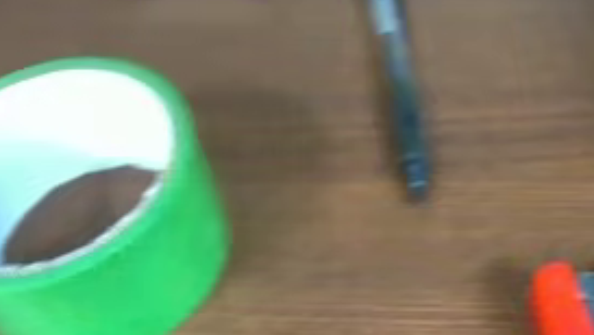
<question>Who's farther from the camera here, the surface at (257, 231) or the surface at (297, 94)?</question>
<answer>For the surface at (257, 231) versus the surface at (297, 94), the deeper object is the surface at (297, 94).</answer>
<question>Camera distance of the surface at (225, 162), in metres?</question>
<answer>Along the camera's viewing axis, the surface at (225, 162) is 0.277 metres out.</answer>
<question>What's the z-distance of the surface at (407, 38) from the camera, in metres?</question>
<answer>The surface at (407, 38) sits 0.306 metres from the camera.</answer>
<question>Please report the distance between the lens and the surface at (423, 168). (Unit: metres)</question>
<answer>The camera's distance to the surface at (423, 168) comes out to 0.253 metres.</answer>
<question>What distance is the surface at (566, 249) from the camera at, in metres?</question>
<answer>The range from the camera to the surface at (566, 249) is 0.229 metres.</answer>
<question>Give an estimate of the distance between the surface at (566, 249) and the surface at (175, 38). (Unit: metres)</question>
<answer>The segment joining the surface at (566, 249) and the surface at (175, 38) has a length of 0.195 metres.</answer>
<question>Give me the direct distance from the surface at (407, 38) to the surface at (225, 162). (Unit: metres)</question>
<answer>In the real scene, the surface at (407, 38) and the surface at (225, 162) are separated by 0.097 metres, point to point.</answer>
